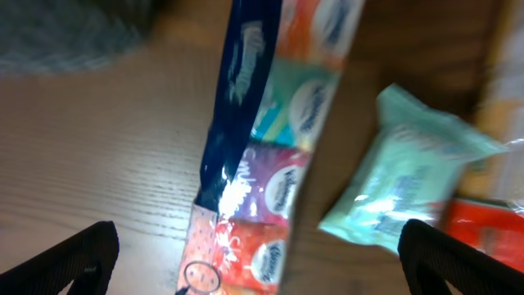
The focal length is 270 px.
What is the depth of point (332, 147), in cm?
22.5
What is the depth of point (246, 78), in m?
0.155
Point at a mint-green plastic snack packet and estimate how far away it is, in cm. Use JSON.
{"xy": [426, 143], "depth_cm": 17.8}
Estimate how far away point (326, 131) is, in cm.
22.2
